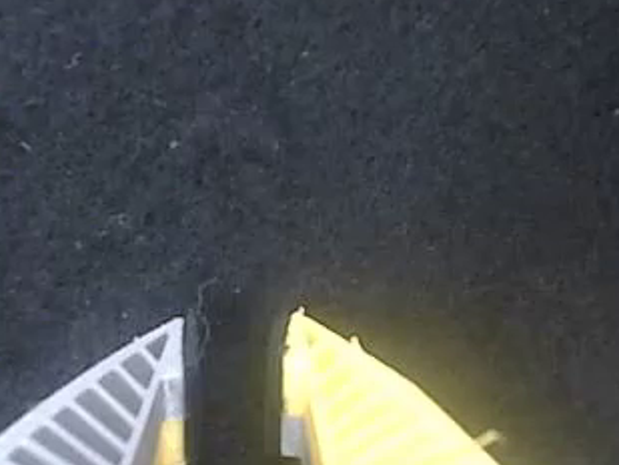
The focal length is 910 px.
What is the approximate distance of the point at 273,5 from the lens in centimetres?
12.8

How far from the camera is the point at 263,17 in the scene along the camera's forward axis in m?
0.128

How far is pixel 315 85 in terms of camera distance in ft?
0.428

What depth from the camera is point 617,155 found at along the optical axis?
0.138m

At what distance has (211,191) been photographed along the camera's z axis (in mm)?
130

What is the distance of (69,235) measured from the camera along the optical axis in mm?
127

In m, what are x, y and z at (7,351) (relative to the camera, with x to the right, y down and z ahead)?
(-0.043, 0.017, 0.128)

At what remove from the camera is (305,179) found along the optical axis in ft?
0.432

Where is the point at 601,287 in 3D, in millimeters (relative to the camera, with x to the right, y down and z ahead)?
(45, 8, 140)

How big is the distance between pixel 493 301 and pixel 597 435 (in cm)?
2.7

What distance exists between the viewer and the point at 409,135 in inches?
5.25

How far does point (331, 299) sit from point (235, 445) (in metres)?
0.026

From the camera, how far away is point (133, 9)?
0.126 meters

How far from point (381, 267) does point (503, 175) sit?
0.90 inches

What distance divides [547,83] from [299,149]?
0.038m

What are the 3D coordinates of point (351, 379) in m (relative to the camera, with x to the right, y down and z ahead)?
(0.005, 0.018, 0.110)

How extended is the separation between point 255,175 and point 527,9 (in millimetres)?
47

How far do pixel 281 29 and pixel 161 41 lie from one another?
1.7cm
